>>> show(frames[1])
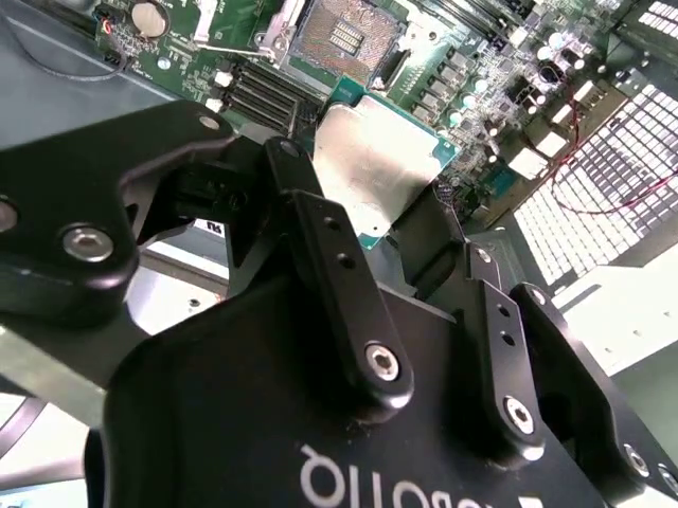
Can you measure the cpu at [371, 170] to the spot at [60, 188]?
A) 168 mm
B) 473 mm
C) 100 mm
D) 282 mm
C
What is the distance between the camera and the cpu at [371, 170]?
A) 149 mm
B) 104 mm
A
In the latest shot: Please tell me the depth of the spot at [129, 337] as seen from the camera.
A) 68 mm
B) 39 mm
A
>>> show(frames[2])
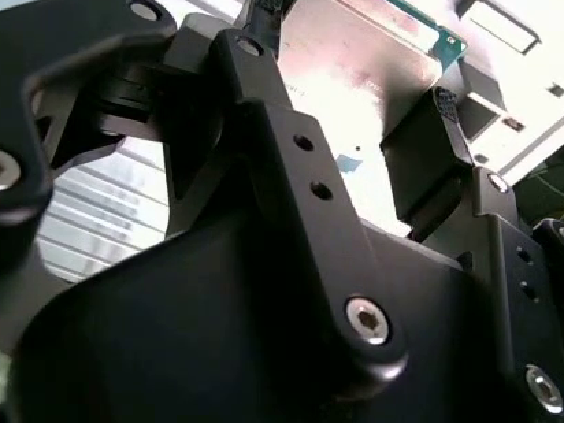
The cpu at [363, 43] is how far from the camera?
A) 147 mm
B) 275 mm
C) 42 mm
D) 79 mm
A
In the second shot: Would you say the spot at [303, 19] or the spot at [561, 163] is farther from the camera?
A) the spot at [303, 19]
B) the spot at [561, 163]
B
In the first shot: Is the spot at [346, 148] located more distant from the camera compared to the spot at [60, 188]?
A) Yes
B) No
A
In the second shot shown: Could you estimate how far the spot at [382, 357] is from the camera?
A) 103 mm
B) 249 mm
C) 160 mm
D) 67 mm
D
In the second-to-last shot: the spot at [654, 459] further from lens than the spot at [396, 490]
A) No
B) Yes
B
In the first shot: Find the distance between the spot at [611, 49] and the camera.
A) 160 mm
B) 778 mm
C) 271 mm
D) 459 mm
C
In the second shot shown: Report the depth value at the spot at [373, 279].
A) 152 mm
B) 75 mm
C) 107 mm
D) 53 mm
B
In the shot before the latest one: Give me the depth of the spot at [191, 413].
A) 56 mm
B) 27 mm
A
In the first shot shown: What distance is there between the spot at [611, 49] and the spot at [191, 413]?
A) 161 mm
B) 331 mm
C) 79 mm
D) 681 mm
B
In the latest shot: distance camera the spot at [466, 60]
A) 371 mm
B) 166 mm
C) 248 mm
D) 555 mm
A
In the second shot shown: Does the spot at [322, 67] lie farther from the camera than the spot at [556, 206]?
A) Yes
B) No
B
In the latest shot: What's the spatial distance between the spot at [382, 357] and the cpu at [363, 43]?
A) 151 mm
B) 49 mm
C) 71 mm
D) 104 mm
D
